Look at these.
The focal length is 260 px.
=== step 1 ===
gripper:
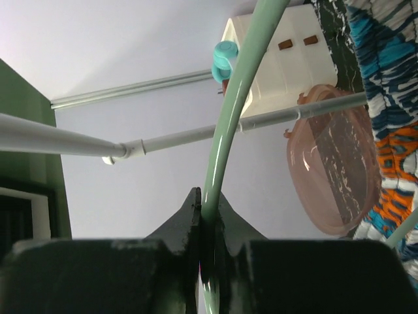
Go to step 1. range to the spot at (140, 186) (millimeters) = 938
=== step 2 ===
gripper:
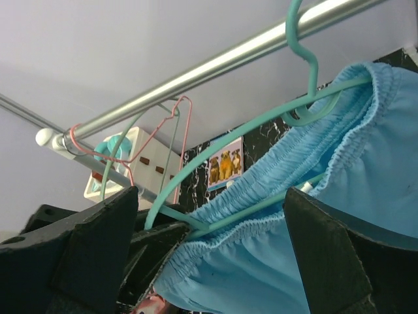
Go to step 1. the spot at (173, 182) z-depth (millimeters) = 943
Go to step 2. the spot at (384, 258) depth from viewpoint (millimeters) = 62
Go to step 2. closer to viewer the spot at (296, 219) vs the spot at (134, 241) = spot at (296, 219)
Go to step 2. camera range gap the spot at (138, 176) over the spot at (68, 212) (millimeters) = 663
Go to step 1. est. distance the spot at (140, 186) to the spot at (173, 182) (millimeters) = 120
